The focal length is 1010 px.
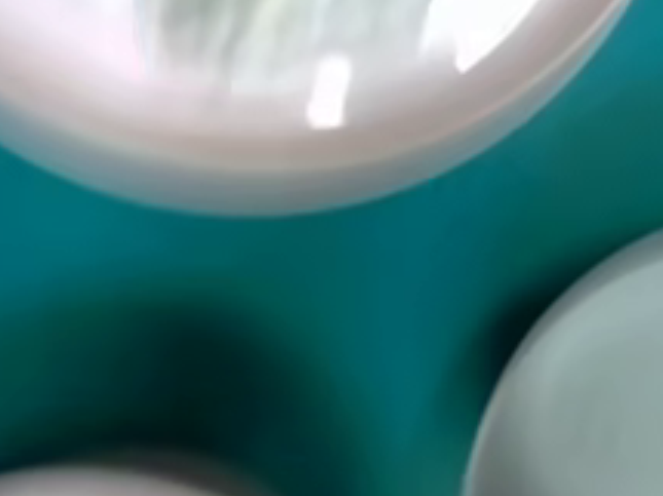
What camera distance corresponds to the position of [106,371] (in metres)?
0.25

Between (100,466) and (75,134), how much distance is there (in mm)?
80

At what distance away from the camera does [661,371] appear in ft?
0.76

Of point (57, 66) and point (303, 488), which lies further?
point (303, 488)

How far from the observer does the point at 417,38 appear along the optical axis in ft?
0.73

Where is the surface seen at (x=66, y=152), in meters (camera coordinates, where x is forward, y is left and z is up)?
(0.240, 0.057, 0.021)

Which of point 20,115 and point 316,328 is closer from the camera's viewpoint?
point 20,115

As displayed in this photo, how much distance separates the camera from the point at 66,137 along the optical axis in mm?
221

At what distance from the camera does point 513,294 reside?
236 millimetres

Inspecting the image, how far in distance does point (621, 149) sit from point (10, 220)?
0.14 m

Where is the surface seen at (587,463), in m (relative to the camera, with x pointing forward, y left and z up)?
(0.237, -0.062, -0.053)

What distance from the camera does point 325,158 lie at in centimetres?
21.8

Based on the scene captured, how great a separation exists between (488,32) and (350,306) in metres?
0.07

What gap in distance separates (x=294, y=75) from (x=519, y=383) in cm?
8.6

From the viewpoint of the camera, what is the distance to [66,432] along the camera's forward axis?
249 millimetres

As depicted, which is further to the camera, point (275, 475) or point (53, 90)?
point (275, 475)

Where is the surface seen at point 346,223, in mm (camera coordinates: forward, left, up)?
(237, -5, 6)

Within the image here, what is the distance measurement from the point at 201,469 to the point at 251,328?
3.6 cm

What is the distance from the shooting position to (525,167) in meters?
0.23

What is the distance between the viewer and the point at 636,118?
0.23 meters

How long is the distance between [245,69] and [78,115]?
3.6 cm
